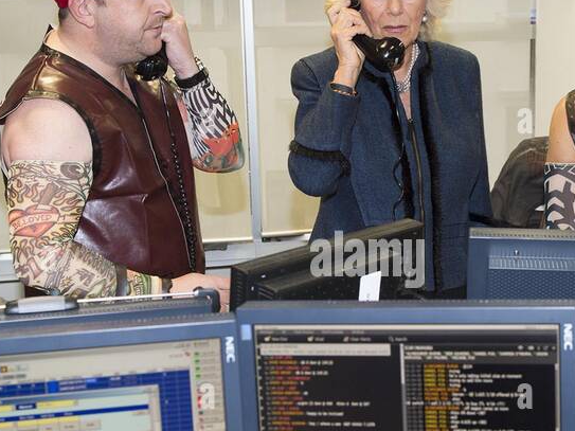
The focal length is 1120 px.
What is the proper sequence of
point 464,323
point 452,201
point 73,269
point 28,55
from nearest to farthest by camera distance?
point 464,323 < point 73,269 < point 452,201 < point 28,55

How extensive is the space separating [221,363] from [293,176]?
1.37 meters

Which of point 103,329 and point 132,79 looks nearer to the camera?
point 103,329

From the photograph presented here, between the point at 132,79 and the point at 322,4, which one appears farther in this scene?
the point at 322,4

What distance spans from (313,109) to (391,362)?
1442 millimetres

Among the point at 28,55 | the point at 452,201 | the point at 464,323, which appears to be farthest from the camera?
the point at 28,55

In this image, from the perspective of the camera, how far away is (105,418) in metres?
1.35

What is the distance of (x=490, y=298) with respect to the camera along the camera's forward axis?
67.8 inches

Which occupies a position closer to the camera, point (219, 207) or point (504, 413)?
point (504, 413)

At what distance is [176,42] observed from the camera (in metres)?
2.62

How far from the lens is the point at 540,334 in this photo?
1319 mm

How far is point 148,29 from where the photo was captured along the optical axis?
226 cm

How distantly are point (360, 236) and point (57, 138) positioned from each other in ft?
2.14

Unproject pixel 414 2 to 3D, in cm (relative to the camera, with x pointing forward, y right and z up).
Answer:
(282, 32, 53)

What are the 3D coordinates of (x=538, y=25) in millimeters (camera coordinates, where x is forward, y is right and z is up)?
(5037, 1128, 849)

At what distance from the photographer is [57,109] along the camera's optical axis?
213 centimetres

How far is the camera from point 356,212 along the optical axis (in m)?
2.77

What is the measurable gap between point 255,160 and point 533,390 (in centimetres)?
371

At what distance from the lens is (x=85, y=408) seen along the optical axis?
135 cm

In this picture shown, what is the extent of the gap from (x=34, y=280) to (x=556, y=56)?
3331 millimetres

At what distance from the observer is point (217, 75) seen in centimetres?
497

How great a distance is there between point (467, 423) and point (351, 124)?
1.43 metres

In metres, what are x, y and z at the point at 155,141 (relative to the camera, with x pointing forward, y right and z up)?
(2.33, -0.27, 0.15)
